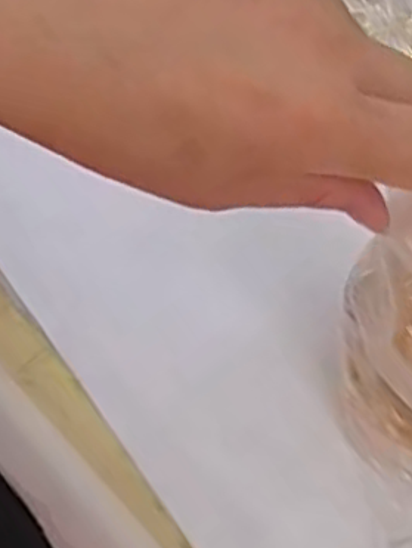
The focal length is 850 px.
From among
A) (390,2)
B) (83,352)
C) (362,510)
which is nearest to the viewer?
(362,510)

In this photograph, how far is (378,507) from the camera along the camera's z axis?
43.2cm

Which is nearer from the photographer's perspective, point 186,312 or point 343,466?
point 343,466

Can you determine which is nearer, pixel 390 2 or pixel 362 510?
pixel 362 510

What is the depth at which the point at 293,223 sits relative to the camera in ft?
1.606

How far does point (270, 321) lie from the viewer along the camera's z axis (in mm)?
484

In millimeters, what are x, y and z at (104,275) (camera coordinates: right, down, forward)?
(-56, -1, 496)

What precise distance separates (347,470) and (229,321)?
4.02 inches

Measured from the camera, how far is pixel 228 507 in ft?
1.472

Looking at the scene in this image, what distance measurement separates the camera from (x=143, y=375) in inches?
19.00

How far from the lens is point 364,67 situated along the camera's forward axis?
24.0 centimetres

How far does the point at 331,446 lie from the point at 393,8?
0.915 feet

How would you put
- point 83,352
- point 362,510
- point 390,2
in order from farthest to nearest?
1. point 390,2
2. point 83,352
3. point 362,510

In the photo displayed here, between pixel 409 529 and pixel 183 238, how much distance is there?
194 mm

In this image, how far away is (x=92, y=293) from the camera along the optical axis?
0.493 metres

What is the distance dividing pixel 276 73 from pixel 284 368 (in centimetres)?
27.4

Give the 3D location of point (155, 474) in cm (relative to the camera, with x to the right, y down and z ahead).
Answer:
(-2.4, 9.8, 45.6)

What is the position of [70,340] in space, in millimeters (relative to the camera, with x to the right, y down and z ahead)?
(-73, 34, 488)

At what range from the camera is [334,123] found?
232 mm

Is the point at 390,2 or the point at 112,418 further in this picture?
the point at 390,2

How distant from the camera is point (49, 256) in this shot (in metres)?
0.493

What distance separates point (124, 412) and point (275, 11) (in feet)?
0.937
